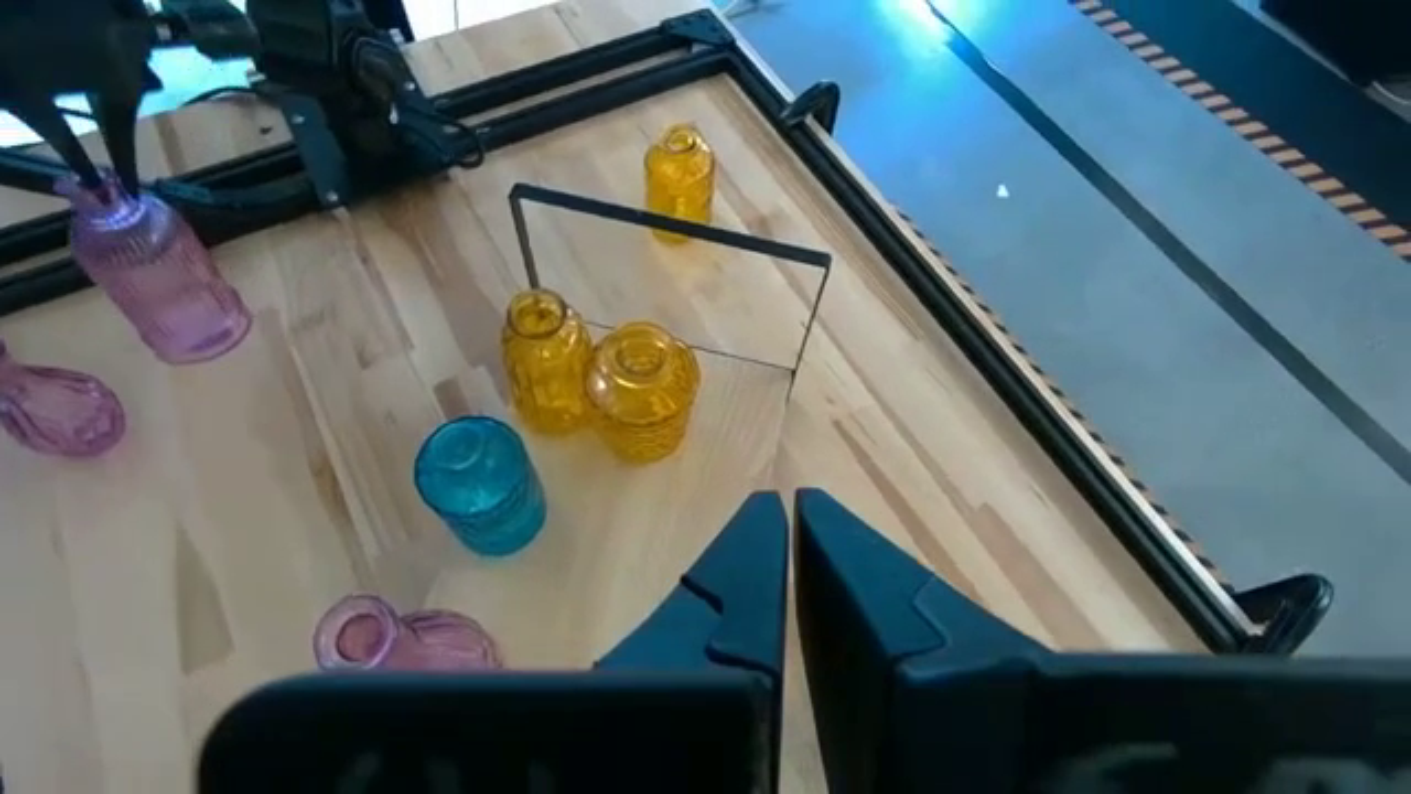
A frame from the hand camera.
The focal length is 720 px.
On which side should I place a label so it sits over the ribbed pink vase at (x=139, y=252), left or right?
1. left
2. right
1
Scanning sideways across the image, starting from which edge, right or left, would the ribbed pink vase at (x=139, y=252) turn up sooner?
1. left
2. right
1
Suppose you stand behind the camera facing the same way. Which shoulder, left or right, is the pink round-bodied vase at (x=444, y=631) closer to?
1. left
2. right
1
